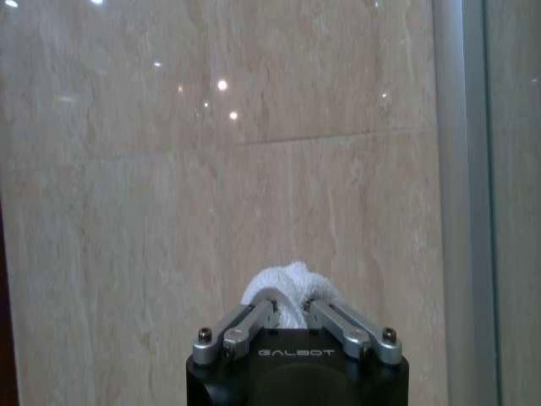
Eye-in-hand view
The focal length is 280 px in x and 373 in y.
How far does pixel (4, 310) lie from the point of view of this shot? Answer: Roughly 0.306 metres.
How far does pixel (524, 37) lie from the point of view of this shot? Answer: Roughly 0.310 metres.
How far does pixel (361, 101) lie from the point of view of this shot? Answer: Roughly 0.316 metres.
How far does pixel (68, 229) lie from the point of view of this shot? Answer: Roughly 0.314 metres.
How far does pixel (299, 335) lie from the point of view of this shot? Answer: Roughly 0.142 metres.
How far does pixel (477, 244) lie from the point of view of this shot? Answer: Roughly 0.280 metres.
Check whether the distance from the camera to pixel (516, 157) is below 0.2 metres. Answer yes or no. Answer: No.
How much distance lies between pixel (68, 229) and pixel (4, 310), point to point? Answer: Roughly 0.094 metres.
